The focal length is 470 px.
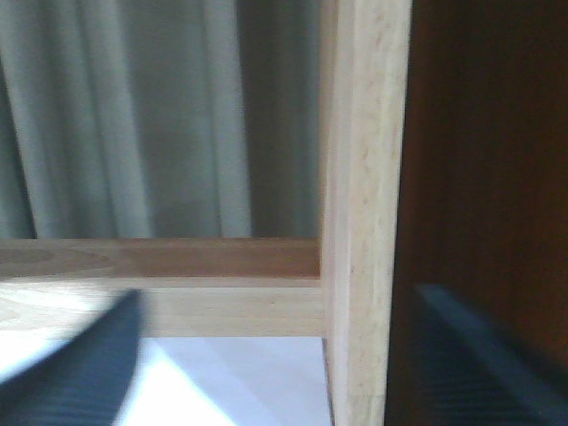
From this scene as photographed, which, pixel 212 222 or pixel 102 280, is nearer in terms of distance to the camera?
pixel 102 280

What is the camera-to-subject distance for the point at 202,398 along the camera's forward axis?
0.281 metres

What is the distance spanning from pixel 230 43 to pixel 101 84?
0.161 m

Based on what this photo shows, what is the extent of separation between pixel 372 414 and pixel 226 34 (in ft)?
1.462

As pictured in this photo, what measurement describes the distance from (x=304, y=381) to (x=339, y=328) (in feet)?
0.340

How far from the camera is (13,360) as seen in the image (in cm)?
32.4

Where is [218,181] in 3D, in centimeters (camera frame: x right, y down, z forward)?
(-8.2, -3.8, 58.3)

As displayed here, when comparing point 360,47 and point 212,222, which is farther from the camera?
point 212,222

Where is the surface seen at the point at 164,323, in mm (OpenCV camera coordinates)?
(-87, 81, 346)

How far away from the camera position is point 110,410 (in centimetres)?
7.4

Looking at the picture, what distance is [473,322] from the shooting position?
0.311 feet

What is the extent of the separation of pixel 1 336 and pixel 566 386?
0.375 metres

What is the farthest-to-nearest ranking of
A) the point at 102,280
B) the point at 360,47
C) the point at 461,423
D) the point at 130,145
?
the point at 130,145 > the point at 102,280 > the point at 360,47 > the point at 461,423

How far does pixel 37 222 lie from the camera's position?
582 millimetres

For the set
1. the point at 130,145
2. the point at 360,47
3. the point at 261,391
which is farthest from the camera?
the point at 130,145

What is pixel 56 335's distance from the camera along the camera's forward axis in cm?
34.9

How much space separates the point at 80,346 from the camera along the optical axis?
3.46 inches

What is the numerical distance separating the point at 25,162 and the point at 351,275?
0.533 metres

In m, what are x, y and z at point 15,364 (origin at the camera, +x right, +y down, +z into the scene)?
(-0.181, 0.102, 0.323)

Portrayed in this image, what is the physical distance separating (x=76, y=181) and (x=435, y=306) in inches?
22.63

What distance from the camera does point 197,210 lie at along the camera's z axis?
597 millimetres

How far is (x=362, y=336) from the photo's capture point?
16.6 centimetres

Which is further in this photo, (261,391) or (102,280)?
(102,280)
